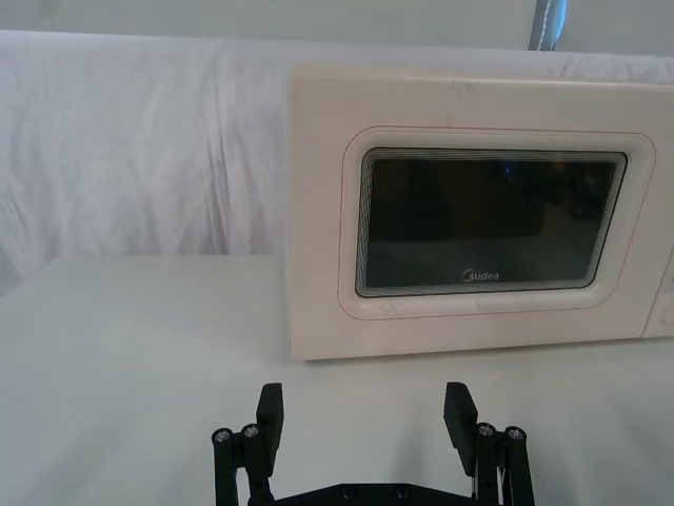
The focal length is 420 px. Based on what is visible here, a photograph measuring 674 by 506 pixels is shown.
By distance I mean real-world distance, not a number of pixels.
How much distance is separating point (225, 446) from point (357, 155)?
0.21 m

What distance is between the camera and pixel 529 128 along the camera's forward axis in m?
0.31

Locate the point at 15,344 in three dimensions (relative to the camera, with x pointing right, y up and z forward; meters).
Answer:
(-0.315, -0.087, 0.401)

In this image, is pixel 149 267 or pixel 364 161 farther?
pixel 149 267

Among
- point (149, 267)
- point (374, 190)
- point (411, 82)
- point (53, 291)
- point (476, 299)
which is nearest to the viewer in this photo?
point (411, 82)

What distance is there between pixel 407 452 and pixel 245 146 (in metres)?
0.50

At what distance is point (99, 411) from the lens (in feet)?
1.07

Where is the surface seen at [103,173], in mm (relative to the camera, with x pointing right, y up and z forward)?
(-360, 124, 632)

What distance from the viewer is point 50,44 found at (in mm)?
572

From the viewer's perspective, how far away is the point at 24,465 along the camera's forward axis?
0.28 meters

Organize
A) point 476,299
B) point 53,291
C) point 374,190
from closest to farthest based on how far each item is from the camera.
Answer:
point 374,190 < point 476,299 < point 53,291

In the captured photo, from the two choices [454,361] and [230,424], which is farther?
[454,361]

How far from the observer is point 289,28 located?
0.81m

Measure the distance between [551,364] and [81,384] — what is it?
16.61 inches

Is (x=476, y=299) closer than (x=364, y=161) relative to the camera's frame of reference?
No

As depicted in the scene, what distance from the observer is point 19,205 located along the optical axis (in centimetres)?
63.5

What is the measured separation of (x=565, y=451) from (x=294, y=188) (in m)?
0.27

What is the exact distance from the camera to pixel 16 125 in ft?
1.97

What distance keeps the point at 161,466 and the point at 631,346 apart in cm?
44.6

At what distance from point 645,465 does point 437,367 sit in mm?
162

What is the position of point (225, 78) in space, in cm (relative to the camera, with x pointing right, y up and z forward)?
(-16.7, 25.7, 60.6)

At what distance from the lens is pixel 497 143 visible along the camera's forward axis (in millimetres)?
318

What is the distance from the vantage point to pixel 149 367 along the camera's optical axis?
37.8cm
